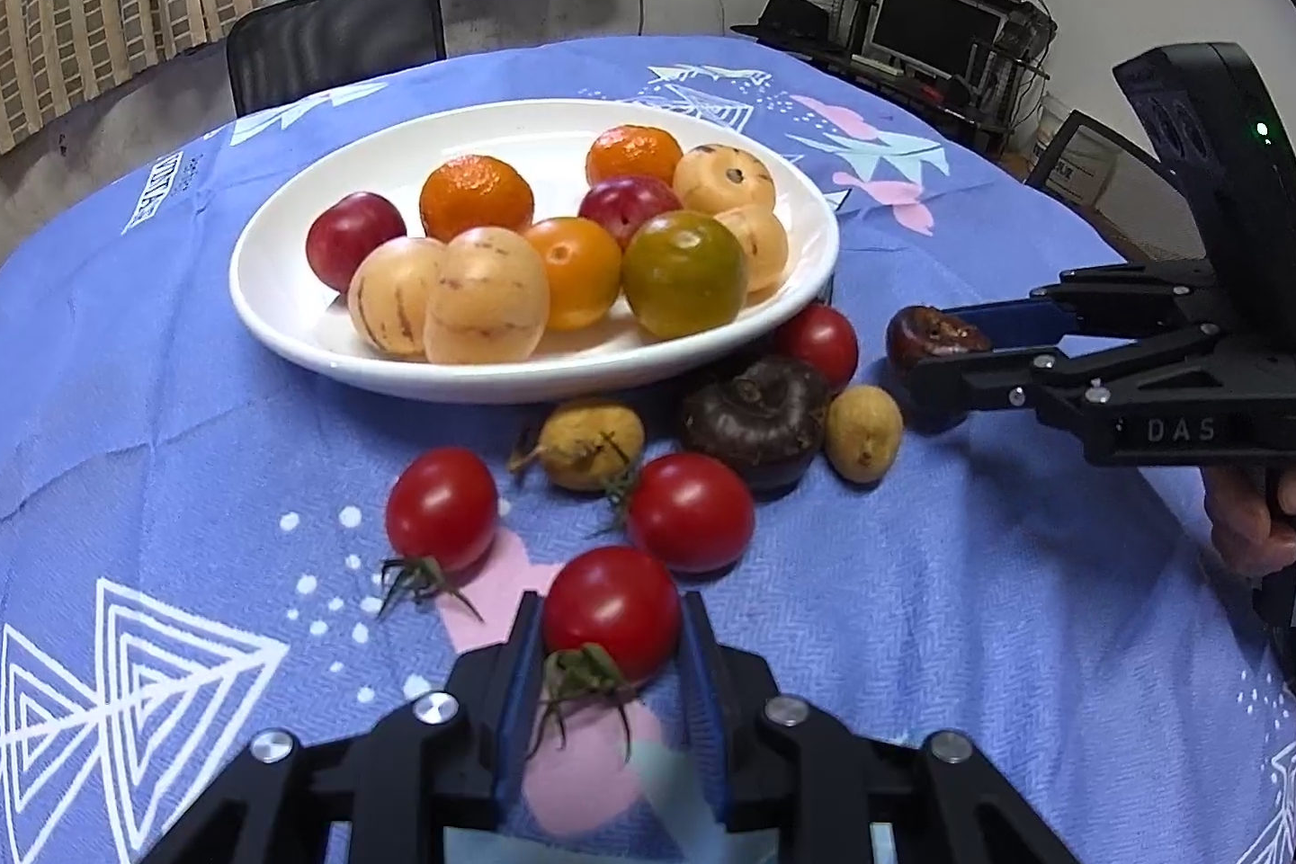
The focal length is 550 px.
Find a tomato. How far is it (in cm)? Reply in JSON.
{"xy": [691, 512], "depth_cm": 12.7}
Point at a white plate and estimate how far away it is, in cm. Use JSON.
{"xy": [286, 308], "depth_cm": 17.7}
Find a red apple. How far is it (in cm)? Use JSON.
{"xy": [356, 223], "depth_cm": 17.2}
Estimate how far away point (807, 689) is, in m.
0.119
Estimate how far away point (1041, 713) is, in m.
0.106
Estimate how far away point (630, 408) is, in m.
0.149
